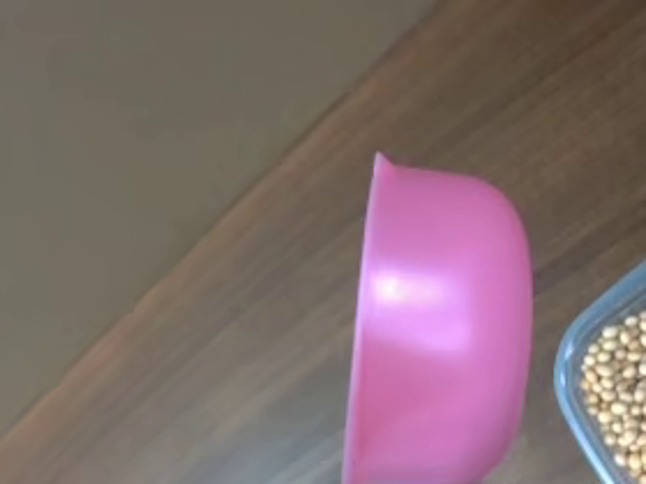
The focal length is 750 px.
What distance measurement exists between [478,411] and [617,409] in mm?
276

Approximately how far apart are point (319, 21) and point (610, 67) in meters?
0.203

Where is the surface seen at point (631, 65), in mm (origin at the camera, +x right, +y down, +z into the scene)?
(187, -107, 453)

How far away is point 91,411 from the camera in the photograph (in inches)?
28.15

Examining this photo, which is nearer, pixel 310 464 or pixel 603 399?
pixel 603 399

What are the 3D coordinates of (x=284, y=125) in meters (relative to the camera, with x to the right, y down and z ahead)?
(-0.030, -0.093, 0.608)

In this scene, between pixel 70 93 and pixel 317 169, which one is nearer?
pixel 70 93

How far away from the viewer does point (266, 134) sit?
0.610 metres

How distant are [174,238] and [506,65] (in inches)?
12.55

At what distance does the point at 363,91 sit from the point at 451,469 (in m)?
0.515

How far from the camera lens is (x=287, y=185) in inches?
24.44

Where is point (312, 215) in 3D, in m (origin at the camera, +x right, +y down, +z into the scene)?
(-0.007, -0.020, 0.592)

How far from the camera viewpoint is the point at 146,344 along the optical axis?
2.250 feet

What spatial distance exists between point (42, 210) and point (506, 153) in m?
0.350

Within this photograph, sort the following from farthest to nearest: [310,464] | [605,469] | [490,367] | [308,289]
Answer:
[308,289] → [310,464] → [605,469] → [490,367]

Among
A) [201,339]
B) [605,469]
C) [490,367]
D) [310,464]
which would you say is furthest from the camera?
[201,339]

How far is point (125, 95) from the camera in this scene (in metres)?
0.533

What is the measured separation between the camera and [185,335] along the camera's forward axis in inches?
25.78

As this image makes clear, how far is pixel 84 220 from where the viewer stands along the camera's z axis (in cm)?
60.7

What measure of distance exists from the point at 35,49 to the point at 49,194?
0.426 ft

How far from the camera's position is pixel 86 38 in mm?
488

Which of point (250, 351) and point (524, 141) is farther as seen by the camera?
point (250, 351)

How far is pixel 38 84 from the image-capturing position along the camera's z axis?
500mm
